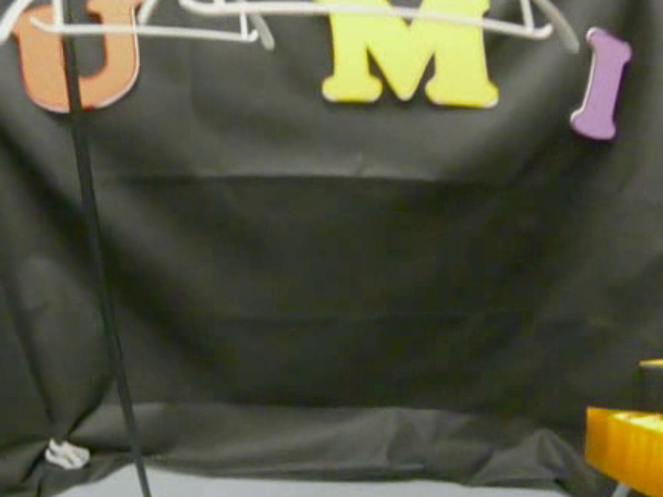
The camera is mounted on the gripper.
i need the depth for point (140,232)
0.959 m

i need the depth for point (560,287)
1.039 m

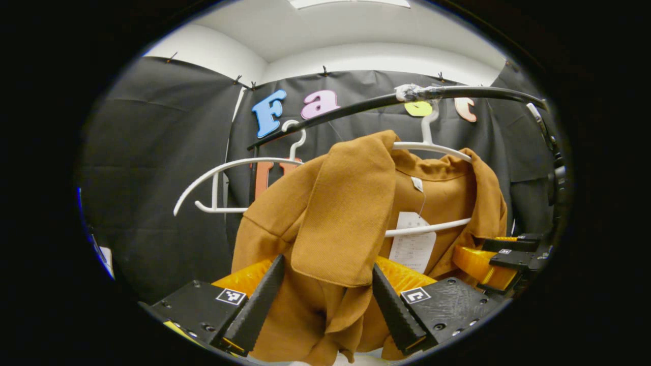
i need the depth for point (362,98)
0.710 m

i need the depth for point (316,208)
0.107 m

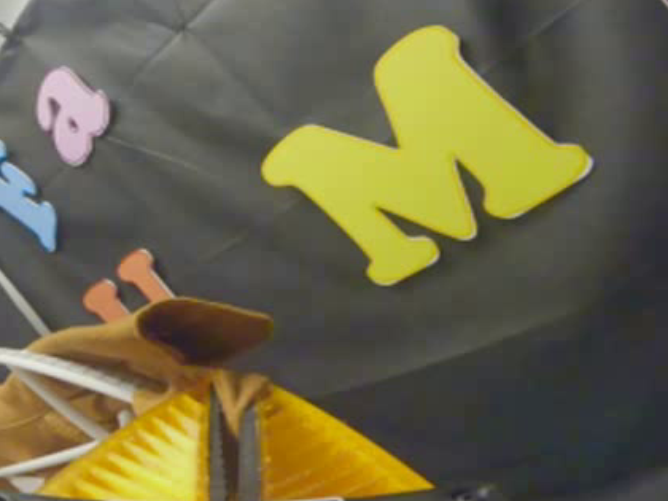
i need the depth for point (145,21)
0.653 m

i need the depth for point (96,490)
0.079 m

